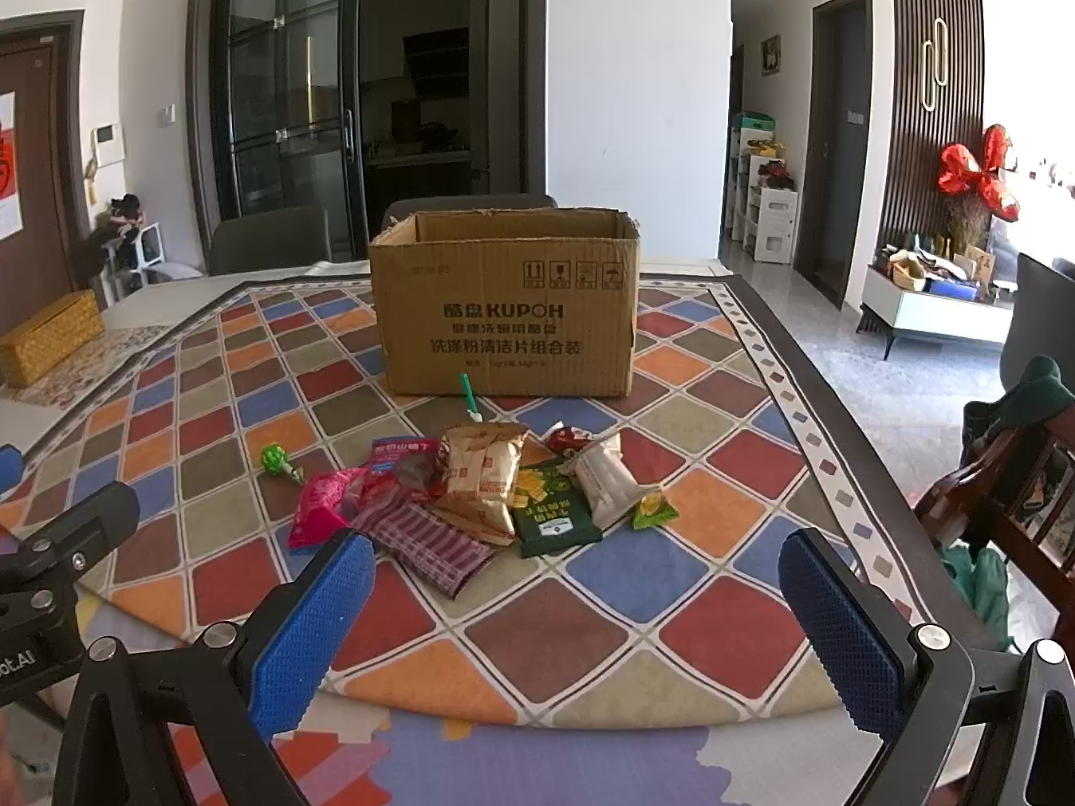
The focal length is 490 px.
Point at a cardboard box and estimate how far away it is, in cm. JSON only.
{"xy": [503, 306], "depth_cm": 40.5}
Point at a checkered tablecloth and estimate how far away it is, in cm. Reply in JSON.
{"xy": [675, 585], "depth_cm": 27.0}
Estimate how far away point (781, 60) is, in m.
3.165
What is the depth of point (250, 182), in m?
1.636
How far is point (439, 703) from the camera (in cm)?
19.6
